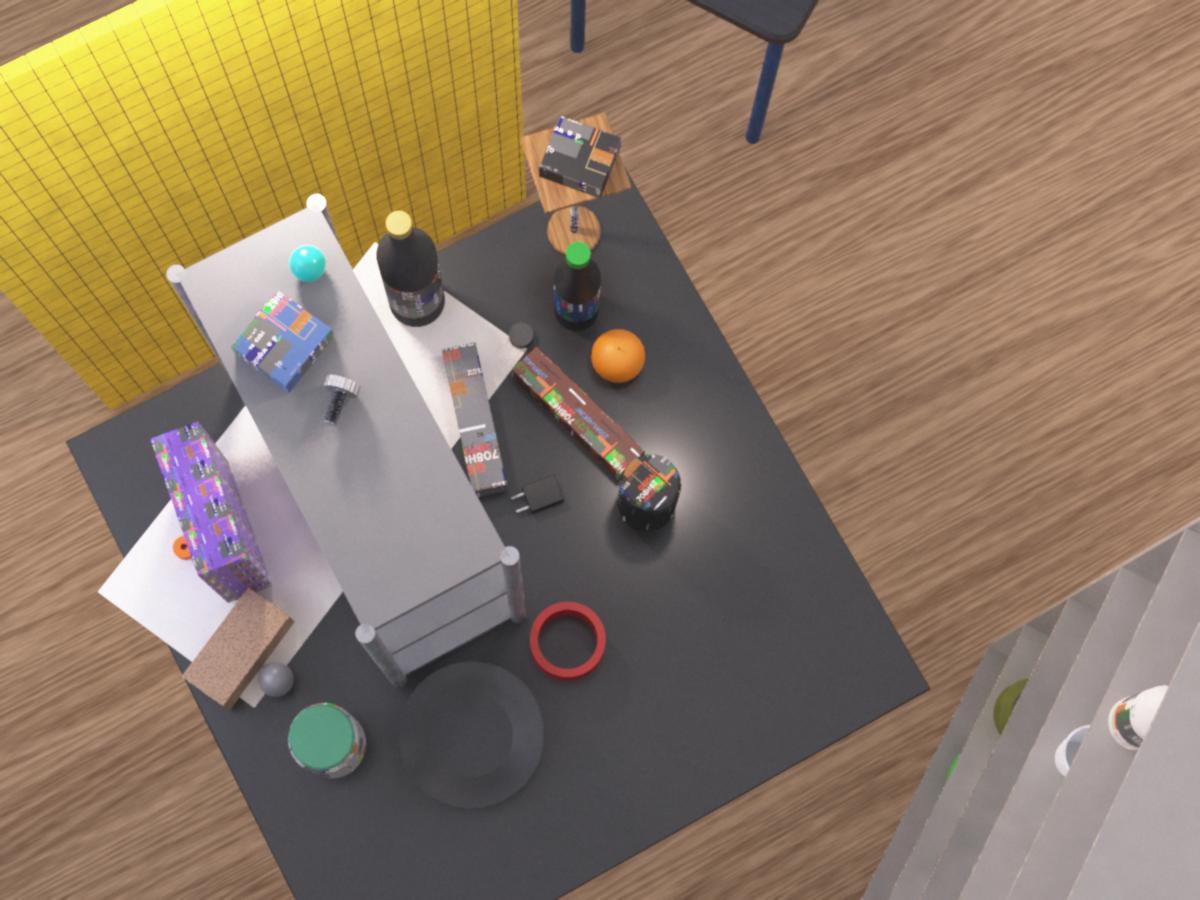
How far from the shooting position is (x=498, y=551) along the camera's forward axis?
80.57 inches

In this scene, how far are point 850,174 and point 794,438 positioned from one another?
0.527 metres

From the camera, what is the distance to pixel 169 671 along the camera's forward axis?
335.6cm

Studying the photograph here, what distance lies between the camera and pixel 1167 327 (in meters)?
3.542

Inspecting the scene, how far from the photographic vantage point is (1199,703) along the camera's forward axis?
6.549 feet

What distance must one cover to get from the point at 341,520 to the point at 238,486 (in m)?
0.494

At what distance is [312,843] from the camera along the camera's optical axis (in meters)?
2.401

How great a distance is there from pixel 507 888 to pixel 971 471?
4.697 feet

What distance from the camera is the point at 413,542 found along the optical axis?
204.7cm

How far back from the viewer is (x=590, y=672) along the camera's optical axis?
2.447 metres

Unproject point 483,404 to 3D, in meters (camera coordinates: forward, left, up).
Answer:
(2.495, 0.153, 0.060)

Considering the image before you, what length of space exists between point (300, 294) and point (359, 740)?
58.2 cm

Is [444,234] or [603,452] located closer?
[603,452]

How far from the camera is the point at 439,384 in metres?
2.541

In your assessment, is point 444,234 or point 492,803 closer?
point 492,803

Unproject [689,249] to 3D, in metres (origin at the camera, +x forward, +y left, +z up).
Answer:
(3.557, -0.167, 0.374)

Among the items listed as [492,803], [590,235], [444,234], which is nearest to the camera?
[492,803]

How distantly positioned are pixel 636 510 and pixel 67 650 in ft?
4.627

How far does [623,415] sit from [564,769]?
1.550ft

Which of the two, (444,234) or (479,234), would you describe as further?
(444,234)

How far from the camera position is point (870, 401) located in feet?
11.472

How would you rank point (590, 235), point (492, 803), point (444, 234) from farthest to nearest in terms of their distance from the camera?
1. point (444, 234)
2. point (590, 235)
3. point (492, 803)

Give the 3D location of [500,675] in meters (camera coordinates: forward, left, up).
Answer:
(2.437, 0.127, -0.288)
